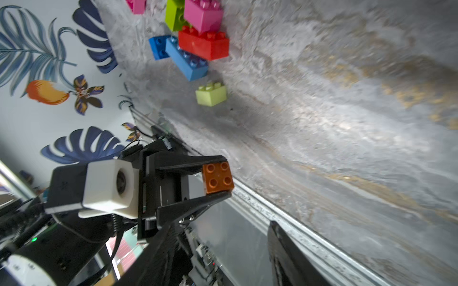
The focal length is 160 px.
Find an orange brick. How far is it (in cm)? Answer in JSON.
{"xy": [217, 175], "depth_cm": 17.7}
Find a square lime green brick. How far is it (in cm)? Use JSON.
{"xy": [210, 94], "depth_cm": 21.8}
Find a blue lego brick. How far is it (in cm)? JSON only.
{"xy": [193, 66], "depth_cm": 21.9}
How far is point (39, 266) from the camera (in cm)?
13.9
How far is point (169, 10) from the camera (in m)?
0.198
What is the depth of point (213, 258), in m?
0.690
